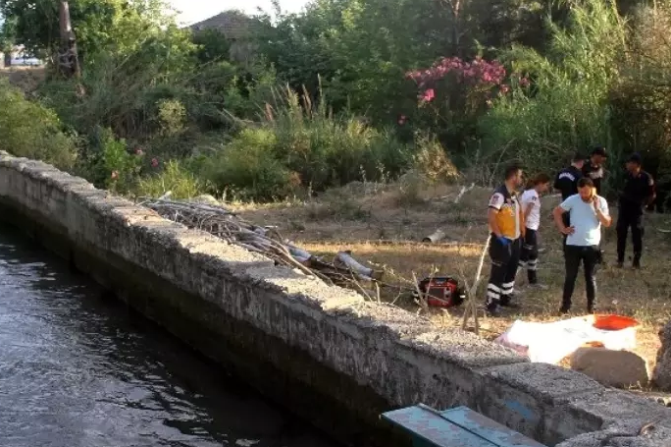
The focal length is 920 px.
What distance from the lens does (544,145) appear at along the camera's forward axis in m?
14.1

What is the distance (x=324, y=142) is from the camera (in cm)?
1646

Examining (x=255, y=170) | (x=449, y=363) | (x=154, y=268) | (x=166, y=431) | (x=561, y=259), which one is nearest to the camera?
(x=449, y=363)

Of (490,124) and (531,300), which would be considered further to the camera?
(490,124)

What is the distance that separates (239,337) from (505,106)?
33.4 feet

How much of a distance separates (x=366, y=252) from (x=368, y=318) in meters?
4.99

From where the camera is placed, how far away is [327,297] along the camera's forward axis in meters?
6.11

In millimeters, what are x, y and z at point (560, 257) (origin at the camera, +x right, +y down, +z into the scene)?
(2654, 403, 10845)

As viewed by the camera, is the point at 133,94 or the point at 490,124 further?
the point at 133,94

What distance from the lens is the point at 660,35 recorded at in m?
13.8

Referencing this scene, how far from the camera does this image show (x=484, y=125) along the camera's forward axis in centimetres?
1637

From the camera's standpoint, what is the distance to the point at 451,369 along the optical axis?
4802mm

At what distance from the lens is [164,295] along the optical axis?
8.22 meters

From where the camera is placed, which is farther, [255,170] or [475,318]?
[255,170]

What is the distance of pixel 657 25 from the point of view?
1393 cm

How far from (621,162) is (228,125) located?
1014 cm

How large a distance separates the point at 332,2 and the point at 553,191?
13.3m

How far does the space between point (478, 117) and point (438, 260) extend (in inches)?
331

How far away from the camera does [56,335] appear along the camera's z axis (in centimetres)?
815

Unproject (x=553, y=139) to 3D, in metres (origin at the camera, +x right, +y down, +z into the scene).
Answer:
(3.40, -1.30, 14.28)

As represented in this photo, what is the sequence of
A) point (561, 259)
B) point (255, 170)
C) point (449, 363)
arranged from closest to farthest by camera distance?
1. point (449, 363)
2. point (561, 259)
3. point (255, 170)

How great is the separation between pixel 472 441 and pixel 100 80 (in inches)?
857

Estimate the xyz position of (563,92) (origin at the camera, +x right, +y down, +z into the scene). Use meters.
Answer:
(3.60, -2.06, 14.45)
